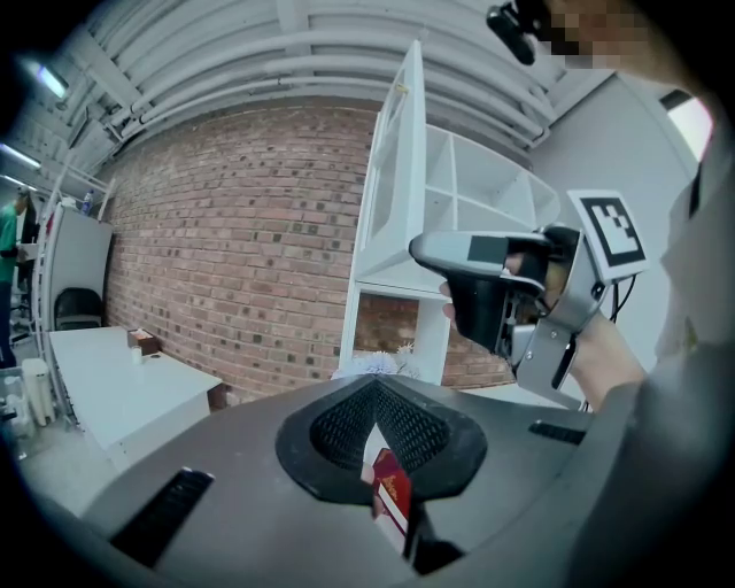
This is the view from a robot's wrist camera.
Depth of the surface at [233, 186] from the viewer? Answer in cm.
69.5cm
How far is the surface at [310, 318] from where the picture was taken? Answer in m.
0.718m
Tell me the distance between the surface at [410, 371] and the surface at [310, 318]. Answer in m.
0.509m
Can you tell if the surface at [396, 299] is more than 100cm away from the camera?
No
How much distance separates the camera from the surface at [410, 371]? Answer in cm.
34.4cm
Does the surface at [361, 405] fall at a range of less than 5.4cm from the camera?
No
